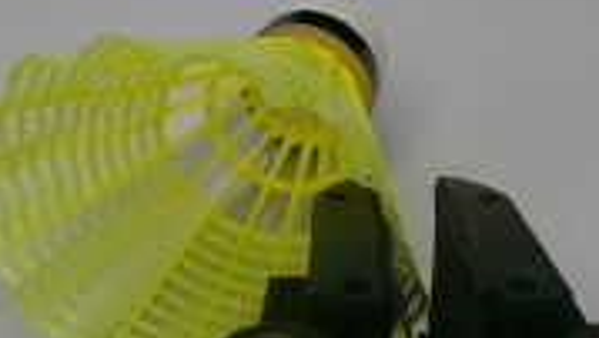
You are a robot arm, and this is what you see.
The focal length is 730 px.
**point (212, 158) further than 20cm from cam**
No

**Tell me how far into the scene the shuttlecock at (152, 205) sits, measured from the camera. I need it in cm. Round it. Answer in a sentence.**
The shuttlecock at (152, 205) appears at a camera distance of 13cm.

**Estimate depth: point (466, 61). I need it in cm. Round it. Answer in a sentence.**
The camera sees point (466, 61) at a depth of 17cm.

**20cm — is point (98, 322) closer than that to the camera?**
Yes

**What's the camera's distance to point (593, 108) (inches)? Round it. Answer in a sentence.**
Looking through the camera, point (593, 108) is about 6in away.

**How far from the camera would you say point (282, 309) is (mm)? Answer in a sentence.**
The depth of point (282, 309) is 86mm.

